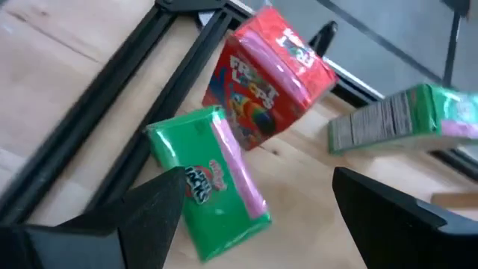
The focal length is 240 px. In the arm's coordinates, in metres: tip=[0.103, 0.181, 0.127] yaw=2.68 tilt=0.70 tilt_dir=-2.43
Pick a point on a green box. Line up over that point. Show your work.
Green box: at (213, 179)
Spot straight below the gripper: (247, 183)
Error right in the image ~ -0.018 m
Error up in the image ~ 0.001 m
Image right, in the arm's axes = (cos(yaw), sin(yaw)) = (cos(2.68), sin(2.68)) = (-0.895, 0.445)
Image up, in the arm's axes = (-sin(yaw), cos(yaw)) = (-0.445, -0.895)
Move = error right * image right + error up * image up = -0.018 * (-0.895, 0.445) + 0.001 * (-0.445, -0.895) = (0.016, -0.009) m
Target = tip + move = (0.103, 0.181) + (0.016, -0.009) = (0.119, 0.172) m
Distance to move = sqrt(0.016**2 + (-0.009)**2) = 0.018 m
Lined up already (within 0.02 m)? 0.018 < 0.02, so yes
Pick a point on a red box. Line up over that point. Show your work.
Red box: at (265, 78)
Spot straight below the gripper: (247, 183)
Error right in the image ~ 0.016 m
Error up in the image ~ 0.069 m
Image right, in the arm's axes = (cos(yaw), sin(yaw)) = (cos(2.68), sin(2.68)) = (-0.895, 0.445)
Image up, in the arm's axes = (-sin(yaw), cos(yaw)) = (-0.445, -0.895)
Move = error right * image right + error up * image up = 0.016 * (-0.895, 0.445) + 0.069 * (-0.445, -0.895) = (-0.045, -0.055) m
Target = tip + move = (0.103, 0.181) + (-0.045, -0.055) = (0.058, 0.126) m
Distance to move = sqrt((-0.045)**2 + (-0.055)**2) = 0.071 m
Lined up already (within 0.02 m)? 0.071 >= 0.02, so no
